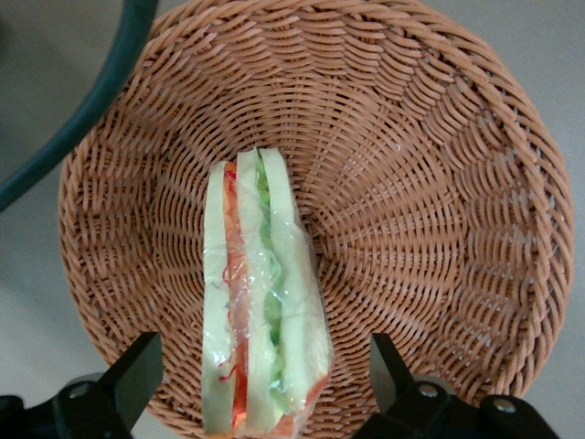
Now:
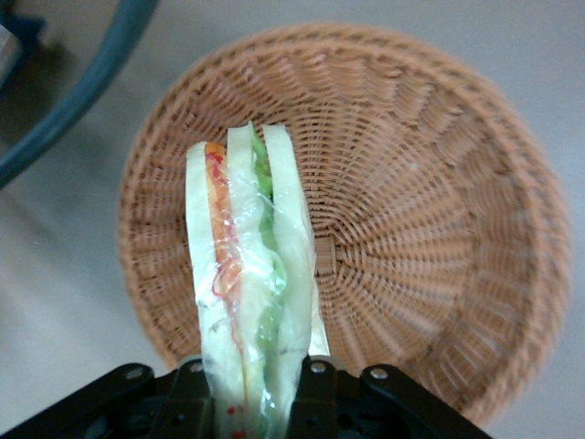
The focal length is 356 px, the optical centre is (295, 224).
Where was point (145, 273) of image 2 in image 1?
[94, 274]
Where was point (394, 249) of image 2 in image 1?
[378, 239]
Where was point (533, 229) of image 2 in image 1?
[535, 210]
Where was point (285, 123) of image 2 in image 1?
[256, 101]
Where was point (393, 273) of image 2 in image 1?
[378, 266]
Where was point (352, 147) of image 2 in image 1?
[330, 126]
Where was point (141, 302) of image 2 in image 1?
[89, 308]
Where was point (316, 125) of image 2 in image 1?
[290, 102]
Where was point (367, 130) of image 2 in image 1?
[347, 107]
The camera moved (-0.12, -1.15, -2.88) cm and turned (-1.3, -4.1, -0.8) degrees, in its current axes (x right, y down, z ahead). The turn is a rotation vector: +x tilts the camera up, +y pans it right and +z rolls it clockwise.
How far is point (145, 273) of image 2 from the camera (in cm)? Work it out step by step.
Same point in image 1: (94, 274)
Lens distortion: small
Without the rotation = (94, 274) rotated by (1.3, 4.1, 0.8) degrees = (126, 262)
Shift in x = 126 - 145 = -19 px
Pixels from centre = 126 - 295 = -169 px
Depth = (focal length * move right - pixels from centre * move ahead) / shift = (356 * (-0.12) - (-169) * (-2.88)) / (-19) = (-42.72 - 486.72) / (-19) = -529.44 / (-19) = 27.9 cm
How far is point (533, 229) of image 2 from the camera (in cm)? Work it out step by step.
Same point in image 1: (535, 210)
Lens distortion: small
Without the rotation = (535, 210) rotated by (1.3, 4.1, 0.8) degrees = (575, 205)
Shift in x = 575 - 533 = 42 px
Pixels from centre = 575 - 295 = 280 px
Depth = (focal length * move right - pixels from centre * move ahead) / shift = (356 * (-0.12) - 280 * (-2.88)) / 42 = (-42.72 - (-806.4)) / 42 = 763.68 / 42 = 18.2 cm
